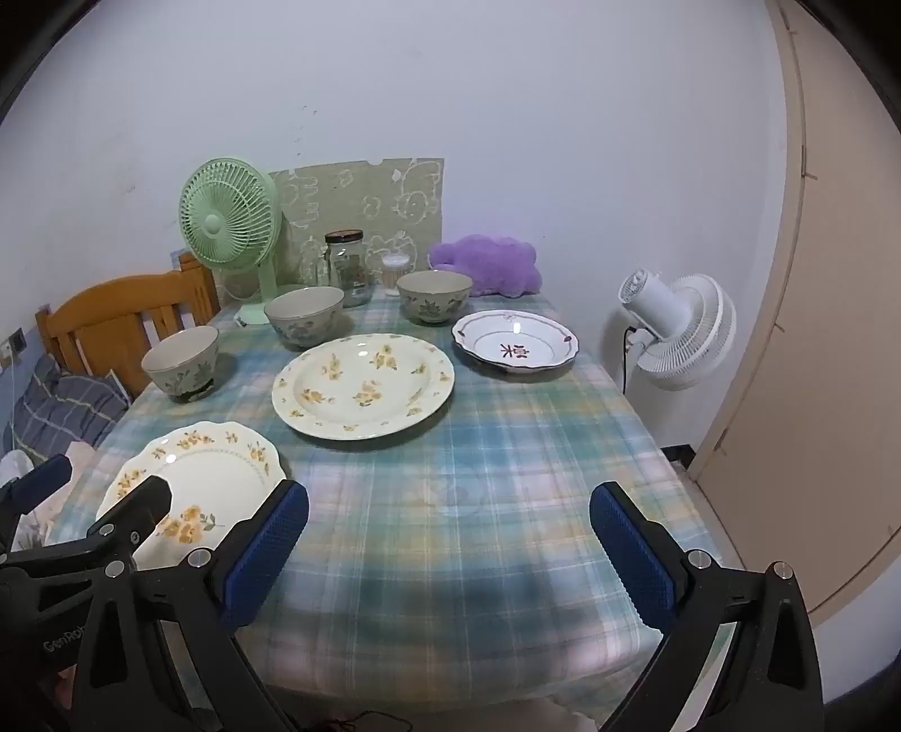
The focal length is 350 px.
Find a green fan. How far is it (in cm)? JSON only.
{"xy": [230, 211], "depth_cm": 41.4}
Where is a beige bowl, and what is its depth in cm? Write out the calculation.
Position in the image: (433, 295)
Endpoints: (402, 296), (467, 296)
Apparent span = 467 - 402 = 65 px
Actual span ≈ 9.9 cm
Distance from the camera = focal length × actual span / apparent span = 350 × 9.9 / 65 = 53.3 cm
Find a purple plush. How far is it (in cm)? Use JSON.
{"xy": [499, 265], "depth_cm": 64.1}
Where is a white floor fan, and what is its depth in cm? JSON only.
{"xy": [686, 337], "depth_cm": 59.5}
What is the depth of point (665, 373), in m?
0.62
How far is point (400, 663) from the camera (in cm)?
16.6
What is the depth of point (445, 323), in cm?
56.3
